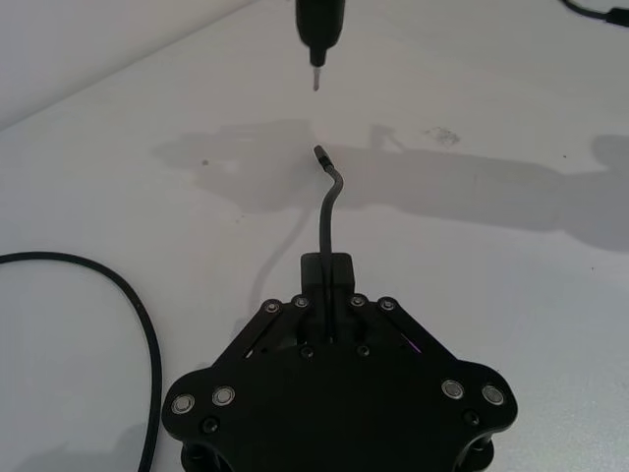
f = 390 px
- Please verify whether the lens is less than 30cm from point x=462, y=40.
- no
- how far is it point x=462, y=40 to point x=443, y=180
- roughly 24.5cm
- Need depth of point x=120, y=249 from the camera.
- roughly 22.5cm
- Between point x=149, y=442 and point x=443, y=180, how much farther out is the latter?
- roughly 11.3cm
